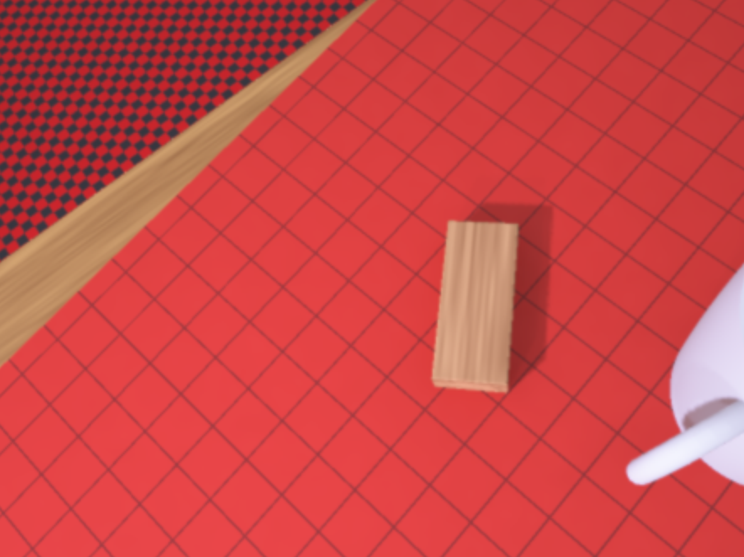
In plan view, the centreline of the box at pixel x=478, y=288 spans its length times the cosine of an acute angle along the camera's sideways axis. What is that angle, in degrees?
82°
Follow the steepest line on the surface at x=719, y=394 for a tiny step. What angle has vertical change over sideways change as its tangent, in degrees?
88°
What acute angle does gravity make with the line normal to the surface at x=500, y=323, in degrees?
1°
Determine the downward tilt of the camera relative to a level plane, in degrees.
66°
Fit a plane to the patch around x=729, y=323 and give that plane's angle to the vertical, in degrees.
1°
